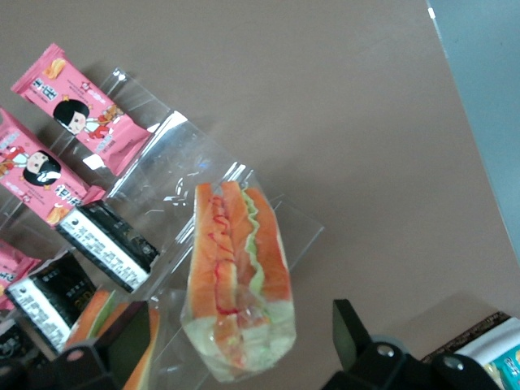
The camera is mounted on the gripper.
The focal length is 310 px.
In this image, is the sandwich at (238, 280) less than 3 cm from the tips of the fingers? yes
